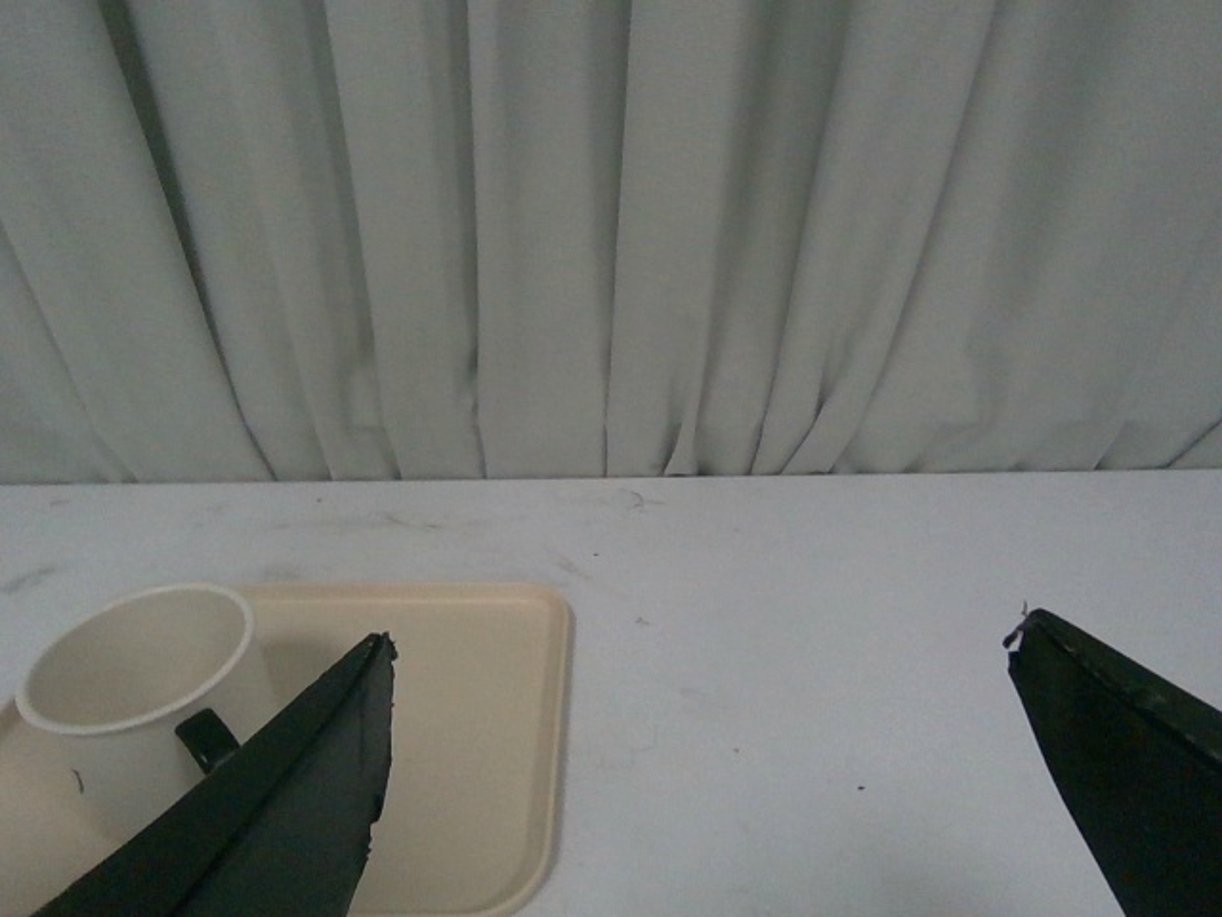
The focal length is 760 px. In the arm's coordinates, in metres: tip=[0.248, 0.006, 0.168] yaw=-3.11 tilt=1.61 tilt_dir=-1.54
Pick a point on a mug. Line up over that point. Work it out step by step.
Mug: pixel (149, 736)
Where the gripper would land: below the image
Error right in the image ≈ -0.202 m
Error up in the image ≈ 0.143 m
Image right, in the arm's axes = (cos(yaw), sin(yaw)) = (cos(-3.11), sin(-3.11)) = (-1.000, -0.032)
Image up, in the arm's axes = (-sin(yaw), cos(yaw)) = (0.032, -1.000)
Move = error right * image right + error up * image up = -0.202 * (-1.000, -0.032) + 0.143 * (0.032, -1.000) = (0.207, -0.137) m
Goal = tip + move = (0.248, 0.006) + (0.207, -0.137) = (0.455, -0.131) m
Distance to move = sqrt(0.207^2 + (-0.137)^2) = 0.248 m
Already lined up (within 0.02 m)? 0.248 >= 0.02, so no
